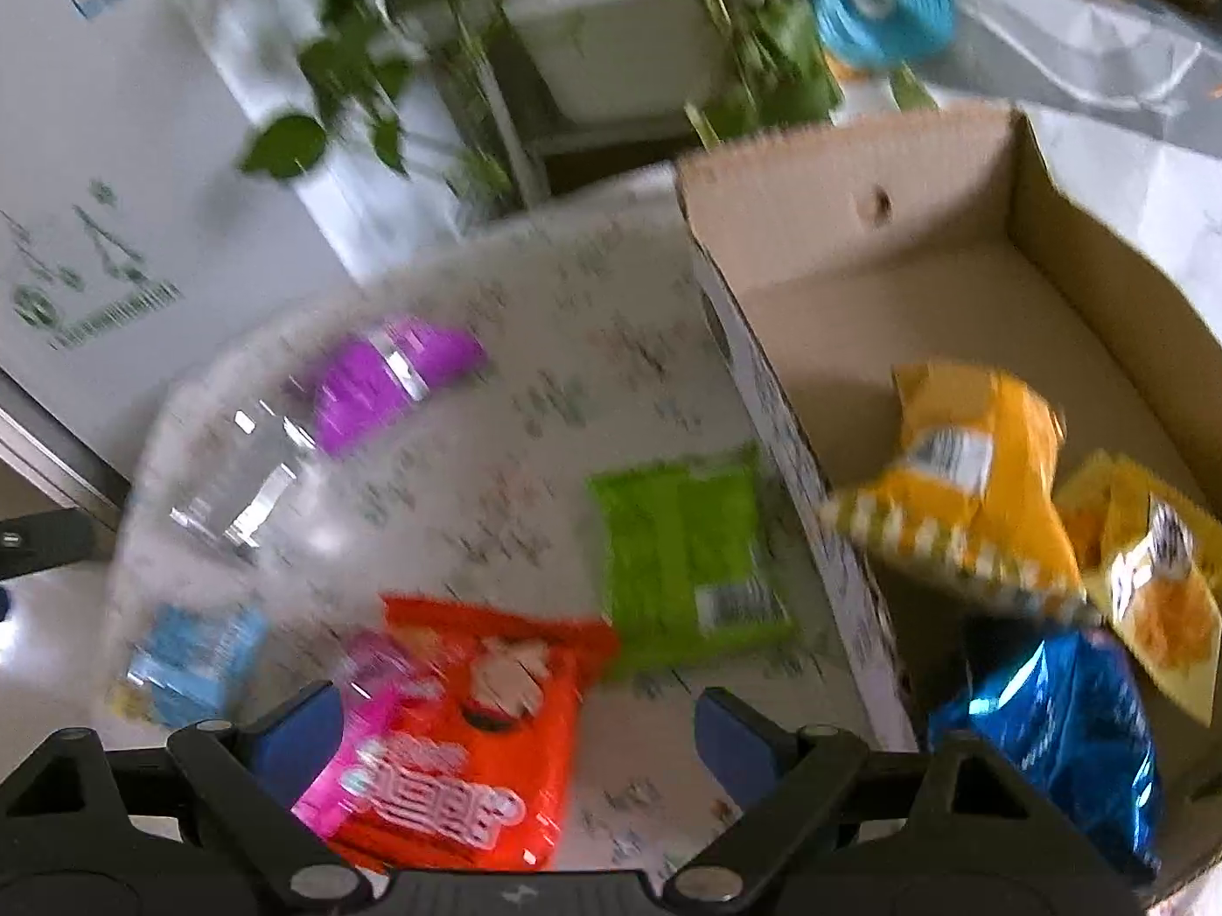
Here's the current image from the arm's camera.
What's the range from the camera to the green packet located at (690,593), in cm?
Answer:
About 21.8 cm.
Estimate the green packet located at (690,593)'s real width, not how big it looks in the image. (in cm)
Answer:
About 5.8 cm.
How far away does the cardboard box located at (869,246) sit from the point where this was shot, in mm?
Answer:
About 255 mm.
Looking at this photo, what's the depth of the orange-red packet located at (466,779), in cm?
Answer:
About 19.2 cm.
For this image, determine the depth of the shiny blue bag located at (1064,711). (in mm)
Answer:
About 109 mm.
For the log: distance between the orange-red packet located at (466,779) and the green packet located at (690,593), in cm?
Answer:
About 9.7 cm.
